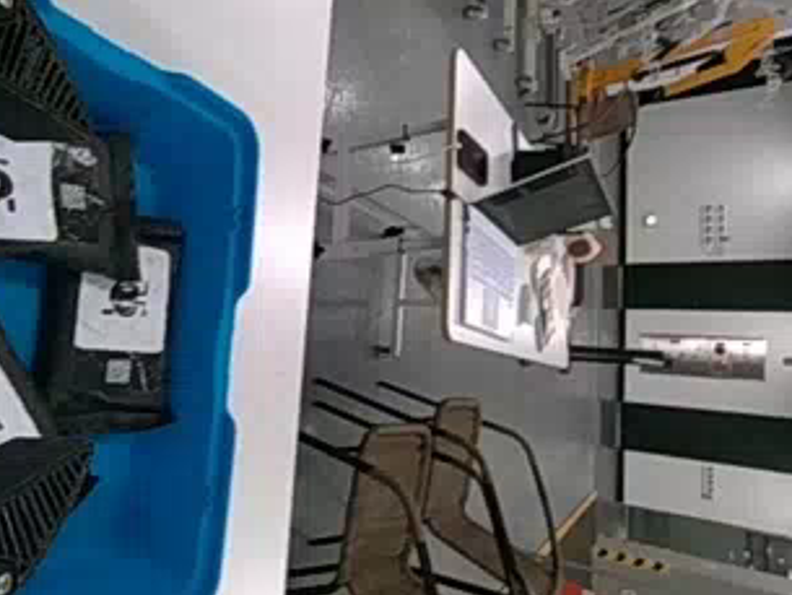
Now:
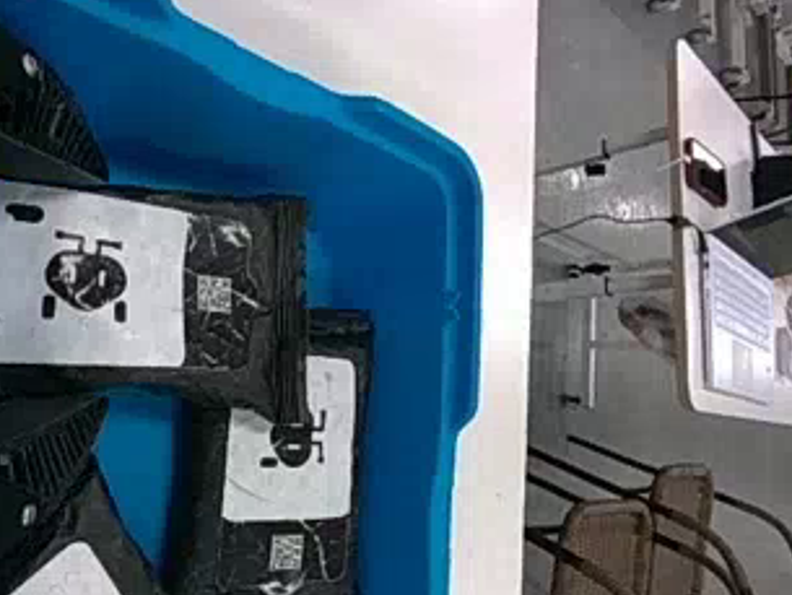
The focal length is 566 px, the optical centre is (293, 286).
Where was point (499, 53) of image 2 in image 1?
[297, 47]
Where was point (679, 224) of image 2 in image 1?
[449, 196]
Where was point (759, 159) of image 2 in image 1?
[518, 151]
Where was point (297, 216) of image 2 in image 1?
[126, 148]
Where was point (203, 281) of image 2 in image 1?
[65, 188]
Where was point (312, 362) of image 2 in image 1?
[142, 251]
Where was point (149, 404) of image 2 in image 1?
[26, 274]
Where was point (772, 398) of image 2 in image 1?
[512, 337]
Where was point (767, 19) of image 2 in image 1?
[553, 39]
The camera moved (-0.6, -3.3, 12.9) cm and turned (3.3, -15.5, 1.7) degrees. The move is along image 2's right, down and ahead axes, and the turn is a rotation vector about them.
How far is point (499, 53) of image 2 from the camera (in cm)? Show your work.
In image 1: (297, 47)
Lens distortion: small
With the camera's turn undone = (297, 47) rotated by (-3.3, 15.5, -1.7) degrees = (445, 74)
Parallax in x = 445 - 499 = -54 px
Pixels from centre = 445 - 293 = 152 px
Depth = (focal length · move right - pixels from centre · move ahead) / parallax = (566 · (-0.6) - 152 · 12.9) / (-54) = (-339.6 - 1960.8) / (-54) = -2300.4 / (-54) = 42.6 cm
